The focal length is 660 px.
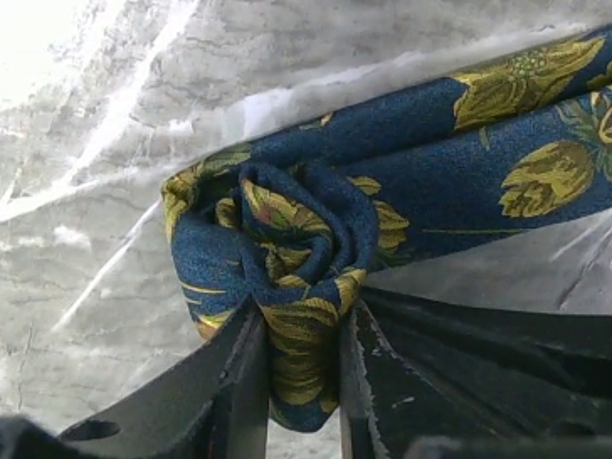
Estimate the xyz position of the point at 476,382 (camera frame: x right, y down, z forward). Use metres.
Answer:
(0.038, 0.034, 0.144)

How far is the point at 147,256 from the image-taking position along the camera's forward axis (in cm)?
17.3

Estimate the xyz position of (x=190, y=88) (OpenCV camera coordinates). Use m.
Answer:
(-0.026, -0.032, 0.151)

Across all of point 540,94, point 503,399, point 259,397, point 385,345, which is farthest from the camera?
point 540,94

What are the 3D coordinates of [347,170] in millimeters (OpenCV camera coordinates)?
(10, -14, 159)

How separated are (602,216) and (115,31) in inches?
5.57

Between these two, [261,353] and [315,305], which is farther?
[315,305]

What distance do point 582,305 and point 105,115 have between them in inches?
6.05

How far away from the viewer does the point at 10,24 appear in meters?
0.138

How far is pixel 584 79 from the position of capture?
16.0 centimetres

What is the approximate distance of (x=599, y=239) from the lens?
0.194 m

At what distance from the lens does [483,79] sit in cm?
15.6

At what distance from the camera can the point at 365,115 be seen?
0.514ft

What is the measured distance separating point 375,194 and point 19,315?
9.9 centimetres

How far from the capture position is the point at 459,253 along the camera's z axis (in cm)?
18.8

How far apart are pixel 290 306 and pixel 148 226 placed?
56mm

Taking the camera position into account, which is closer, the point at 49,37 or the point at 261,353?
the point at 261,353

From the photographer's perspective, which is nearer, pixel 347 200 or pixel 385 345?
pixel 385 345

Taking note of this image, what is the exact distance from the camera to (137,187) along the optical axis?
162 millimetres

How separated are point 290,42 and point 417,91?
3.3cm

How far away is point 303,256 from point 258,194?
0.72 inches

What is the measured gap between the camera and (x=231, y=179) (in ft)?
0.520

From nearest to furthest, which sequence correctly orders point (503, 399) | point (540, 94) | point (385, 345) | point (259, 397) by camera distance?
point (259, 397) < point (385, 345) < point (503, 399) < point (540, 94)
